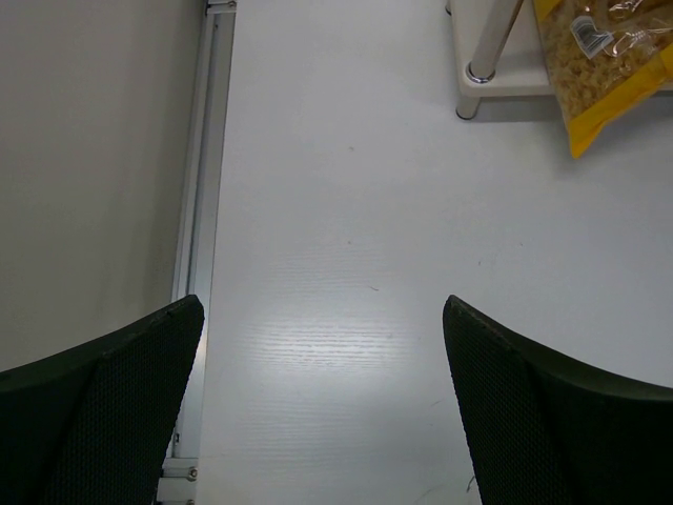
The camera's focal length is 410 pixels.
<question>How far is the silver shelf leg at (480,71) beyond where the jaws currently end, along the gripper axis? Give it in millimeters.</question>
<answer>328 millimeters forward.</answer>
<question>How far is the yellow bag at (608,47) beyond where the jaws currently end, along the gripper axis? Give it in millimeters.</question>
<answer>291 millimeters forward.</answer>
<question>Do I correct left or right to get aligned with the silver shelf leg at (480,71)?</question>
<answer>The silver shelf leg at (480,71)? right.</answer>
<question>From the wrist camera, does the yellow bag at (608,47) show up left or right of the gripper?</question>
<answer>Looks like right.</answer>
